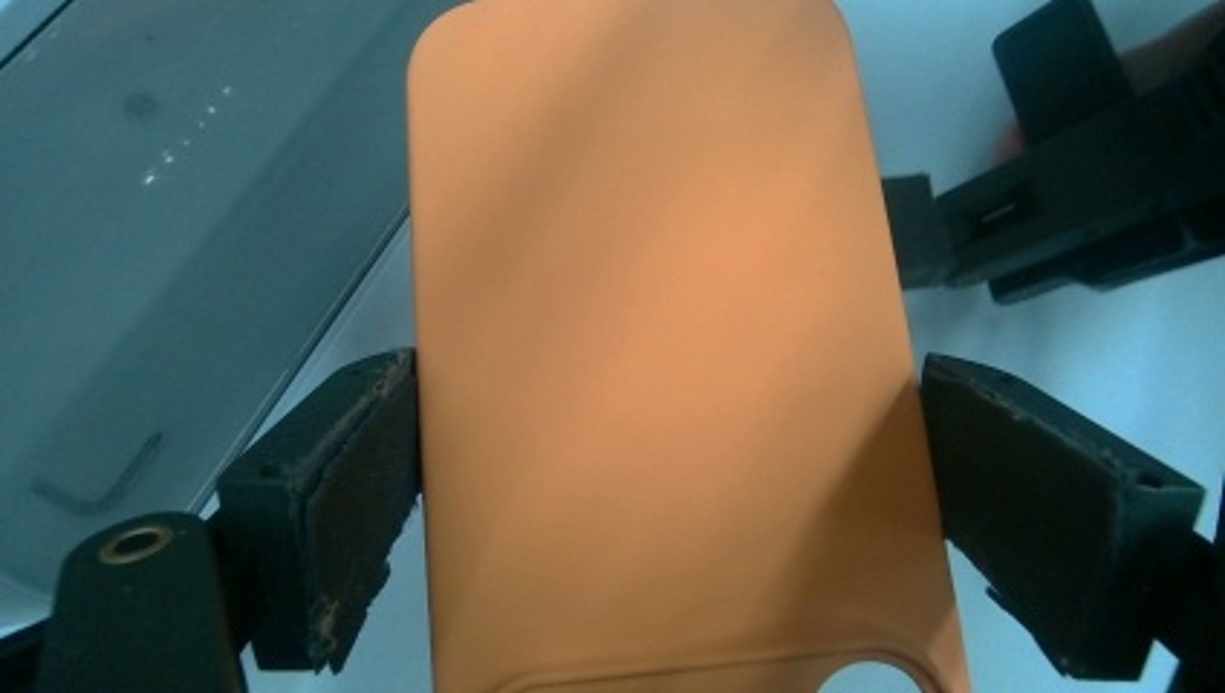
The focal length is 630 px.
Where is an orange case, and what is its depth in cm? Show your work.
Location: (683, 518)
Edge pixels: (421, 358), (906, 336)
Size in pixels = sqrt((906 - 421)^2 + (358 - 336)^2) = 485 px
True size ≈ 6.6 cm
Depth = focal length * true size / size in pixels = 630 * 6.6 / 485 = 8.6 cm
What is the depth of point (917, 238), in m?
0.129
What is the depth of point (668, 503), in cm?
8.1
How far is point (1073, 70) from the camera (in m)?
0.136
